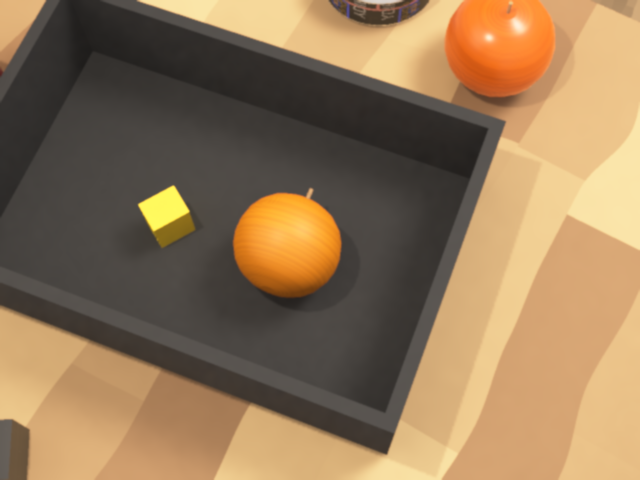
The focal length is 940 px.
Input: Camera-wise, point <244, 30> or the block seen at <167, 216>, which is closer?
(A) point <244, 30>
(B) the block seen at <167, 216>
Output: B
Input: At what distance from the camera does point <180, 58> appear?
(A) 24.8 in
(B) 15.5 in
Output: A
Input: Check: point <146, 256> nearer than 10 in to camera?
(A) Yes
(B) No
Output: B
